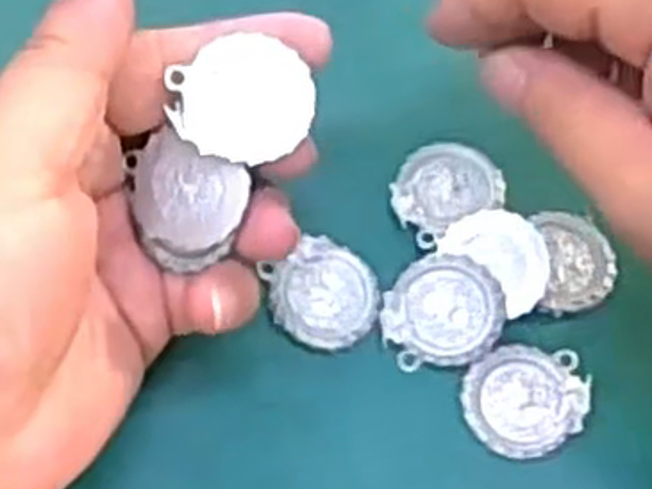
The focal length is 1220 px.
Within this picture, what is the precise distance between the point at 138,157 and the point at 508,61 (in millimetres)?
88

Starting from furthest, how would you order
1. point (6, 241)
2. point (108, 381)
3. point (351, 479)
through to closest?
point (351, 479)
point (108, 381)
point (6, 241)

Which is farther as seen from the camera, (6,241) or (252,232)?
(252,232)

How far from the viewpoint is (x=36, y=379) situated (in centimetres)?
23.5

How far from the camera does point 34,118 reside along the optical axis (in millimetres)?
227

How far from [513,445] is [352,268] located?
0.059 m

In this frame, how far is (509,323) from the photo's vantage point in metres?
0.315

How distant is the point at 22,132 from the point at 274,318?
4.07 inches

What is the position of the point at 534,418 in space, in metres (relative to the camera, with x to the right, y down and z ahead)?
(0.051, 0.043, 0.307)

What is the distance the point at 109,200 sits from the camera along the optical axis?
10.85 inches

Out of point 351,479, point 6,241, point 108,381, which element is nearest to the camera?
point 6,241

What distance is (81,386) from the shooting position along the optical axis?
25.7 cm

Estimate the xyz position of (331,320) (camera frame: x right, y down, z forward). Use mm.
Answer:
(1, 19, 312)

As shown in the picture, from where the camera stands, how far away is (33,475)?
0.246 meters

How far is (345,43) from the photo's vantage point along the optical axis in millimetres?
342

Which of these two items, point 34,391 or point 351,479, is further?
point 351,479

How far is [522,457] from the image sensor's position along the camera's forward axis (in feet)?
1.000

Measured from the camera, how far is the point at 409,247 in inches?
12.65

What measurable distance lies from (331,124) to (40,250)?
125 millimetres

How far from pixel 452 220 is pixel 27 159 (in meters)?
0.131

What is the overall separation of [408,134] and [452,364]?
6.6 cm

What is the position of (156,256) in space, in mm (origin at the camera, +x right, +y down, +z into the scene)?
(-39, 3, 281)

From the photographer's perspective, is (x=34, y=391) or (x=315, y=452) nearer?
(x=34, y=391)
